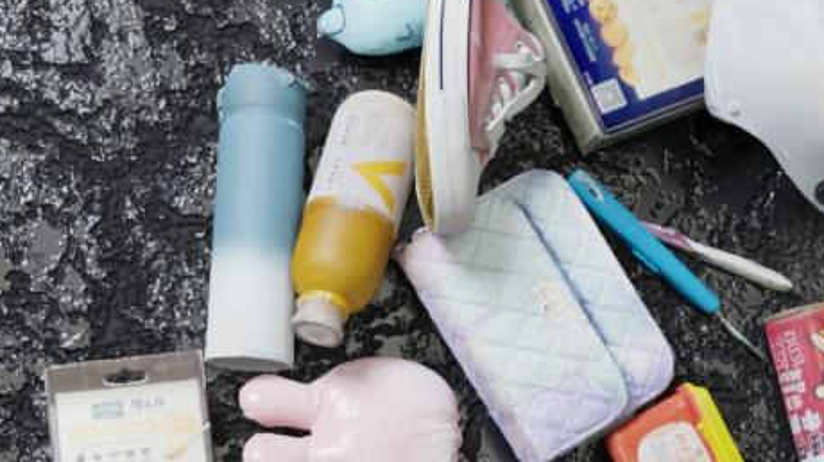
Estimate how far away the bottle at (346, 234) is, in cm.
116.4
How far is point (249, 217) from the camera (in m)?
1.149
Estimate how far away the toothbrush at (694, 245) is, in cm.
122.3
